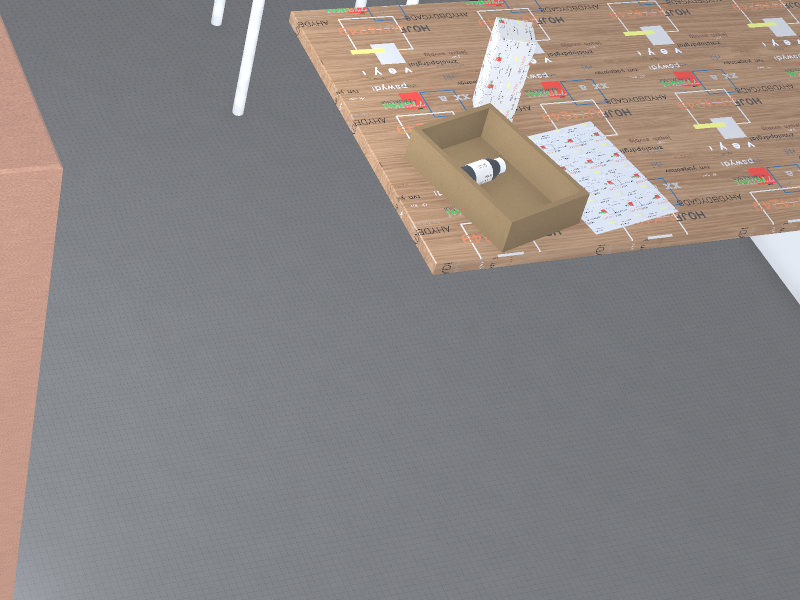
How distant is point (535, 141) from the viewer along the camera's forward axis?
3833 mm

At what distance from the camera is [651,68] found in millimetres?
4117

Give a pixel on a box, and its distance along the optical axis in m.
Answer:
(505,65), 3.750 m

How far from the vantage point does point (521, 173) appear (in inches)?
147.24

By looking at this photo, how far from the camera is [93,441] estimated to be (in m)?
3.89

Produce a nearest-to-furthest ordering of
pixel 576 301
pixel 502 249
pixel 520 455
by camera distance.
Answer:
pixel 502 249 < pixel 520 455 < pixel 576 301

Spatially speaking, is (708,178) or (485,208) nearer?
(485,208)

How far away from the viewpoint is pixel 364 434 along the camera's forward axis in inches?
159.81

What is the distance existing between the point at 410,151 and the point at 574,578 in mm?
937

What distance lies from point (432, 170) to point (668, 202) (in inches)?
19.25

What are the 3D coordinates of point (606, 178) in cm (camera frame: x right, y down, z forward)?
(40.9, -24.1, 379.2)

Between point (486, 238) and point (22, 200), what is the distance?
1.36 m

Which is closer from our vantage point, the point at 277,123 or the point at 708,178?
the point at 708,178

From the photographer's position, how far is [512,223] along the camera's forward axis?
3510mm

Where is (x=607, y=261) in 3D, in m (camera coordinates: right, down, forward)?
(0.505, -0.094, 4.658)

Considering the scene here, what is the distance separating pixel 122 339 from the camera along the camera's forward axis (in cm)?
411.6

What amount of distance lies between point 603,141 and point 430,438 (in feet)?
2.42

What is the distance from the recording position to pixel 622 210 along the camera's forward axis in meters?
3.73
